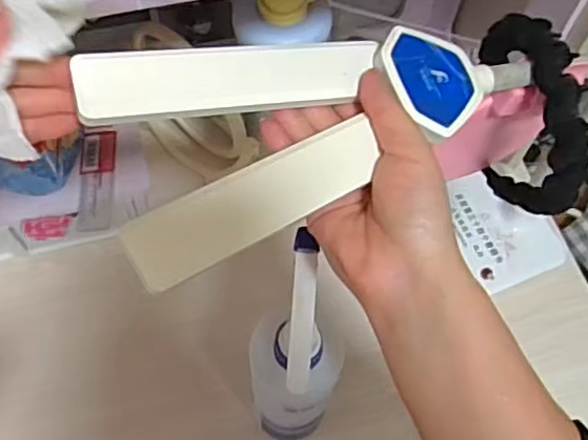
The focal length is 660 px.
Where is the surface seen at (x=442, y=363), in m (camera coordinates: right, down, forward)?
(0.068, 0.065, 0.305)

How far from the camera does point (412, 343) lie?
1.013 ft

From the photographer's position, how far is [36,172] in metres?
0.56

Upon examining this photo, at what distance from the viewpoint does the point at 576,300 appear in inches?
25.87

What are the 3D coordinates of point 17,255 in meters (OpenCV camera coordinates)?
(-0.271, 0.034, 0.646)

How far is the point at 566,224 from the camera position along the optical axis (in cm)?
81.9

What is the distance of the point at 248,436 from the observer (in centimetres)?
59.3

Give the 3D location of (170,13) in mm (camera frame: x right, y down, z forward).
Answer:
(-127, -215, 670)

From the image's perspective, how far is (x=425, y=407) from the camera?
313mm

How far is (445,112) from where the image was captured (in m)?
0.35

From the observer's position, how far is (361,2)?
2.373 ft

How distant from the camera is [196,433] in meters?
0.59
